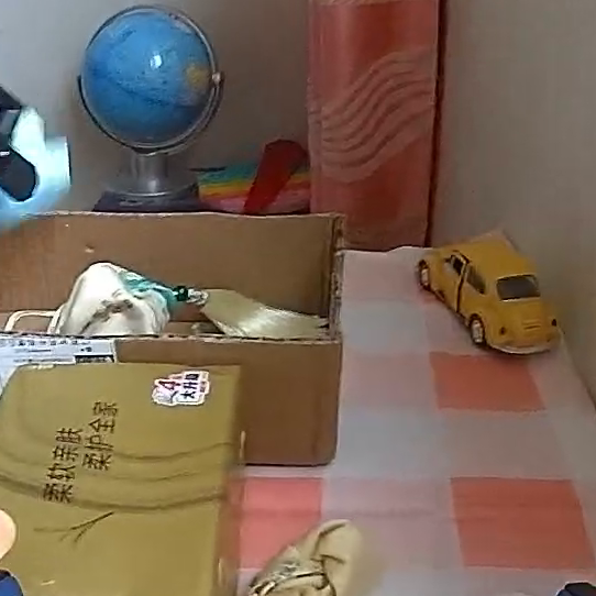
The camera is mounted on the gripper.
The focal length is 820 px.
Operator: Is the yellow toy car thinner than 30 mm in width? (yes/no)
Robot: No
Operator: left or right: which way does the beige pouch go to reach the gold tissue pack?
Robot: Left
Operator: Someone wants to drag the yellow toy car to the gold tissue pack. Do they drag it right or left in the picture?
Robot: Left
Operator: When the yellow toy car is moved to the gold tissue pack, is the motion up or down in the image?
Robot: Down
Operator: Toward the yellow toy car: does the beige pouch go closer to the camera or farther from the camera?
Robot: Farther
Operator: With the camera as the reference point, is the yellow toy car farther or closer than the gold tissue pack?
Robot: Farther
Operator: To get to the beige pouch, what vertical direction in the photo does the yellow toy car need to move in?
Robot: Down
